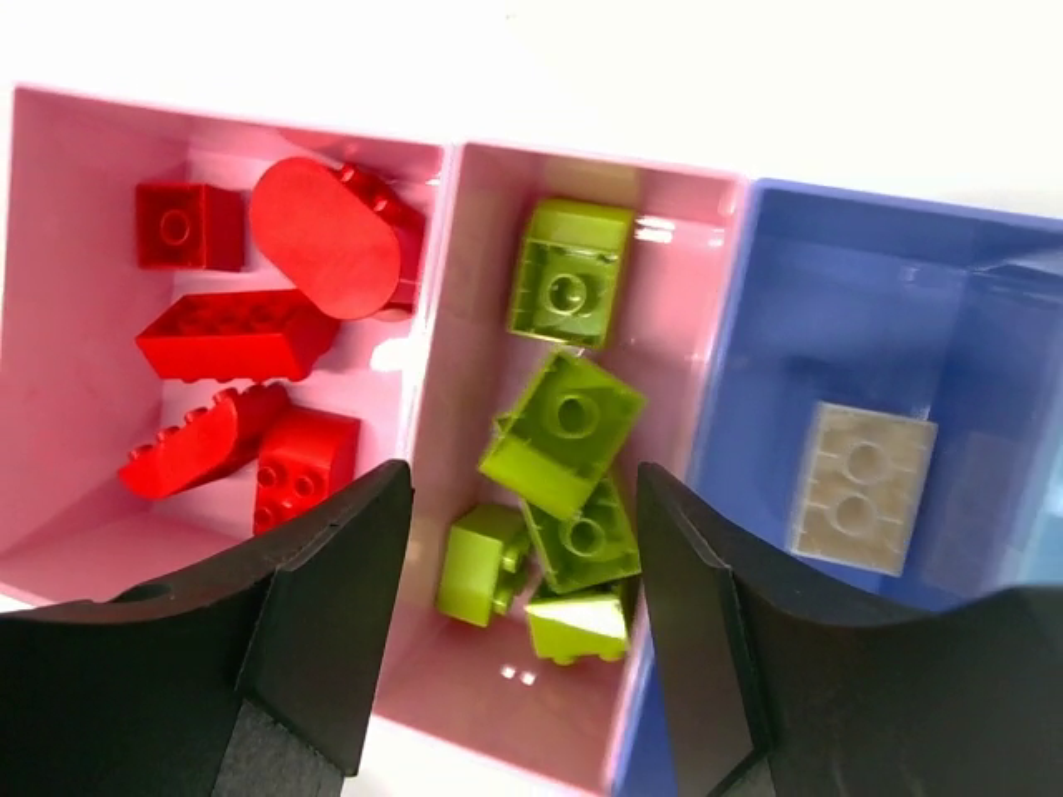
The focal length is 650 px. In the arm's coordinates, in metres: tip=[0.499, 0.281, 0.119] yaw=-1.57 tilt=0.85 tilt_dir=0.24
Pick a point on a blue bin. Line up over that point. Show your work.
Blue bin: at (909, 308)
Spot straight below the gripper: (564, 453)
Error right in the picture ≈ 0.101 m
Error up in the picture ≈ 0.044 m
Picture right, in the arm's axes = (cos(yaw), sin(yaw)) = (cos(-1.57), sin(-1.57)) = (0.001, -1.000)
Picture up, in the arm's axes = (-sin(yaw), cos(yaw)) = (1.000, 0.001)
Move = error right · picture right + error up · picture up = 0.101 · (0.001, -1.000) + 0.044 · (1.000, 0.001) = (0.044, -0.101) m
Target = tip + move = (0.499, 0.281) + (0.044, -0.101) = (0.543, 0.180) m
Length of the move = √(0.044² + (-0.101)²) = 0.110 m
Lined up before the move (within 0.02 m)? 0.110 ≥ 0.02, so no
